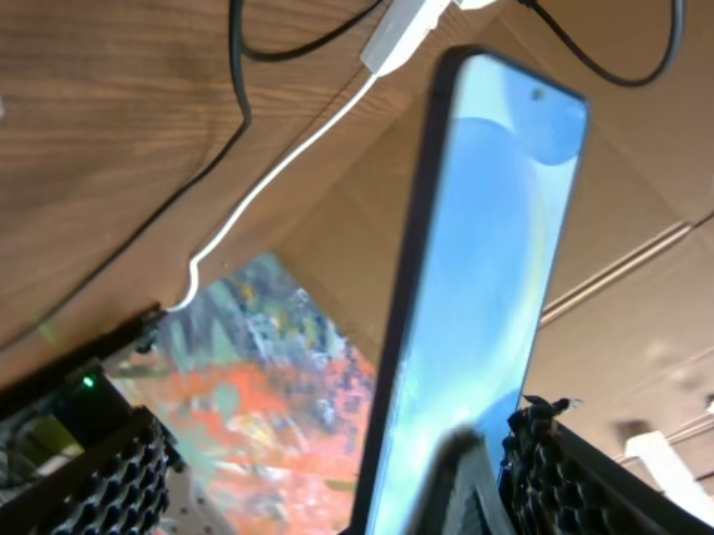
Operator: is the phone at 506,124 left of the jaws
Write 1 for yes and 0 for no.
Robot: 0
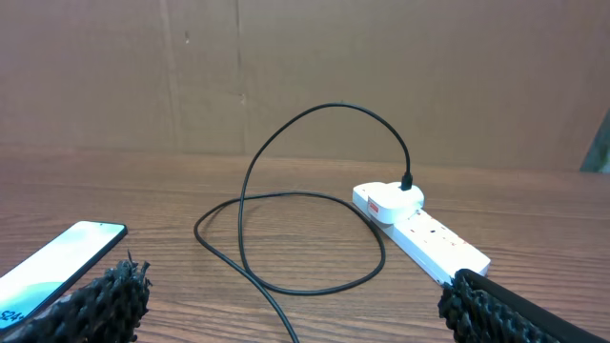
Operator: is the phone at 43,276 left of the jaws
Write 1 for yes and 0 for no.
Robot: 1
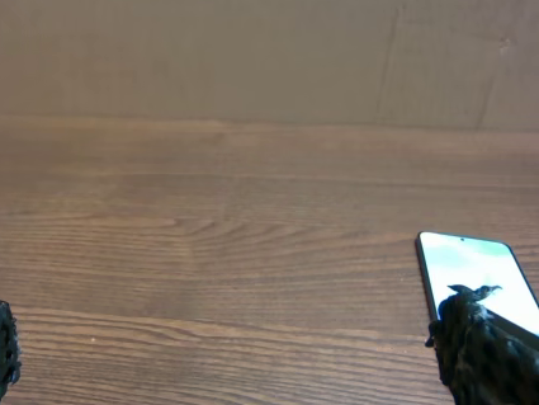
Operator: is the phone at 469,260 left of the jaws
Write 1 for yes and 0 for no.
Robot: 0
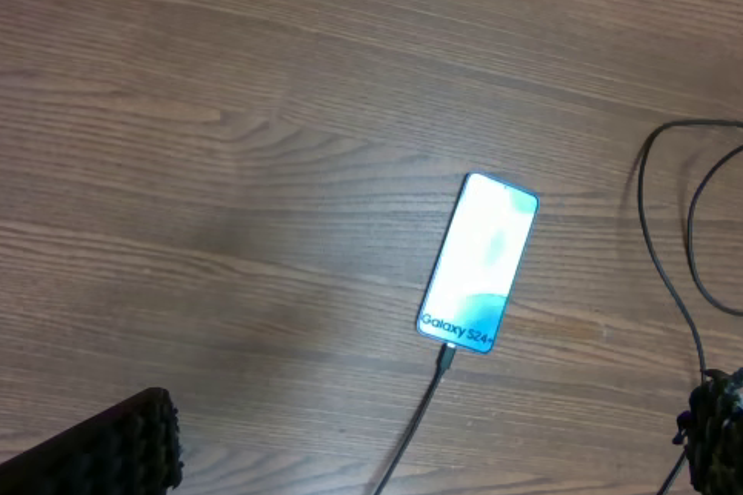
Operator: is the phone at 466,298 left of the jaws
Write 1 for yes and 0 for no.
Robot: 0
